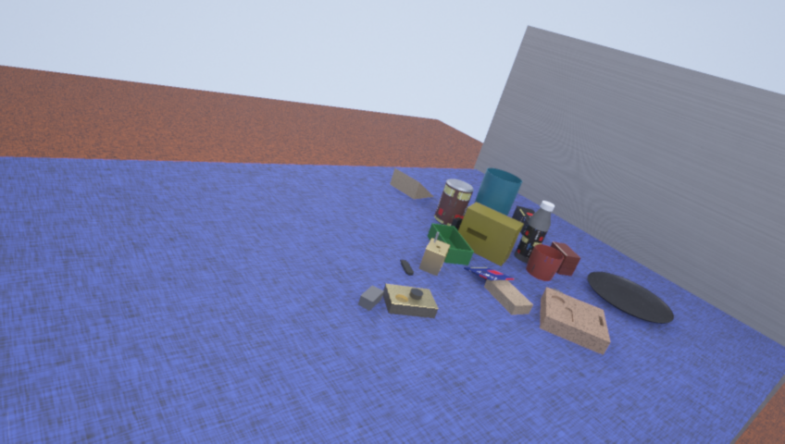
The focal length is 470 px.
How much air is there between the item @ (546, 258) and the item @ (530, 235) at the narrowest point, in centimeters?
1.0cm

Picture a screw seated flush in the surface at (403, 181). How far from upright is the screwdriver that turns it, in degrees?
90 degrees

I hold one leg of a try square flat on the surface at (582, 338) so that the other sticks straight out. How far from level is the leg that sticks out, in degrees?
0 degrees

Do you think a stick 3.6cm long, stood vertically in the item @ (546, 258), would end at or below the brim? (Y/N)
Y

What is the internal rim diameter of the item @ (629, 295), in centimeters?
20.0cm

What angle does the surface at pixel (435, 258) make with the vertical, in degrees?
1 degree

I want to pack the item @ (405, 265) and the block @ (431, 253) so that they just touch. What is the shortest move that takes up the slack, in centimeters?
2.2cm

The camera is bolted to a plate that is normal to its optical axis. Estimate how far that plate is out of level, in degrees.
67 degrees

